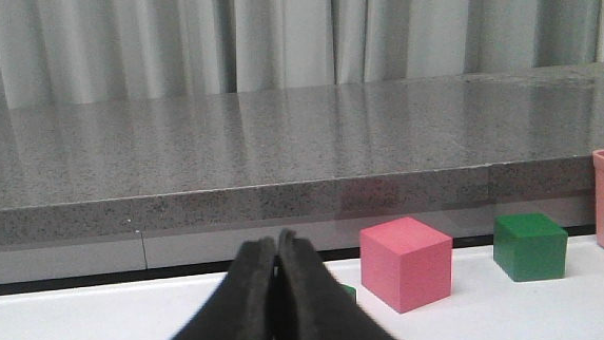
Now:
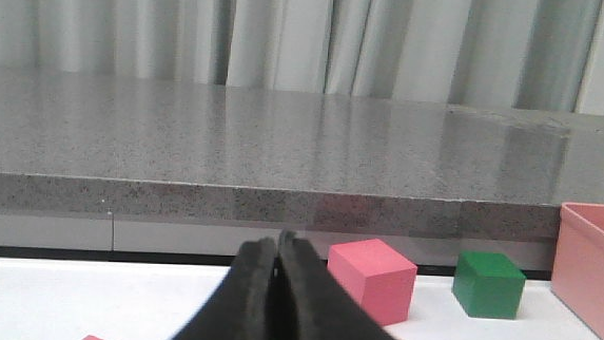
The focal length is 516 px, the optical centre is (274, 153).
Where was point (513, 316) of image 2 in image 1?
[561, 275]
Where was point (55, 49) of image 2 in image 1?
[67, 84]
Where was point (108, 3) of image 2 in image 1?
[110, 31]
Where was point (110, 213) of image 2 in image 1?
[138, 232]
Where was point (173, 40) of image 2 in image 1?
[179, 57]
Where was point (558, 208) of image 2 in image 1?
[590, 157]
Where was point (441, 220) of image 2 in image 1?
[470, 188]
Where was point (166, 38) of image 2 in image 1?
[171, 56]
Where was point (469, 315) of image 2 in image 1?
[515, 280]
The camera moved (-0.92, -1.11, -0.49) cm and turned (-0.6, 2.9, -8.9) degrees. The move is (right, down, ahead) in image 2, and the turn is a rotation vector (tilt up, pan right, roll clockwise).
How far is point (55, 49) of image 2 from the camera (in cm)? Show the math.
Match in image 1: (67, 84)
Lens distortion: small
Corrected for the turn = (67, 84) rotated by (0.6, -2.9, 8.9) degrees = (50, 43)
Disparity in y = 43 − 49 = -6 px, too small to triangulate
Depth by eye ≈ 111.5 cm
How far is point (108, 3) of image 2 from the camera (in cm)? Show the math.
Match in image 1: (110, 31)
Lens distortion: small
Corrected for the turn = (110, 31) rotated by (0.6, -2.9, 8.9) degrees = (102, -3)
Disparity in x = 102 − 108 = -6 px, too small to triangulate
Depth by eye ≈ 111.4 cm
